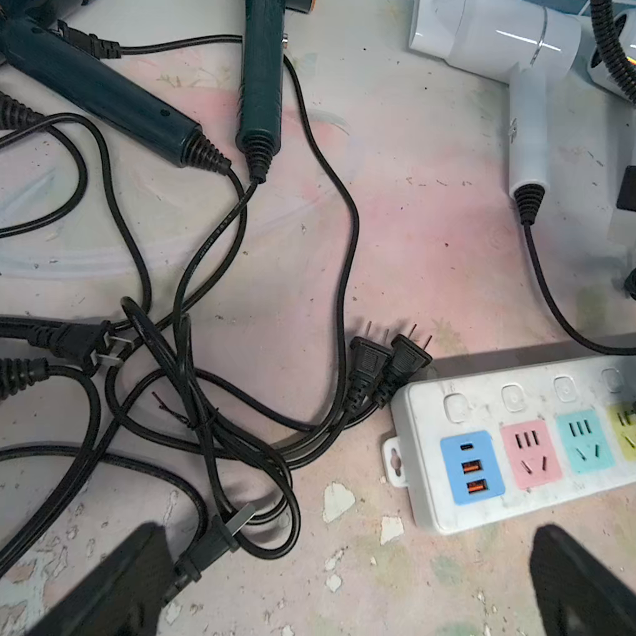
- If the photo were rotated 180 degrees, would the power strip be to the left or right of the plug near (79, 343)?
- Left
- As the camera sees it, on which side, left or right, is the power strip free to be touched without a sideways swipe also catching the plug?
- Right
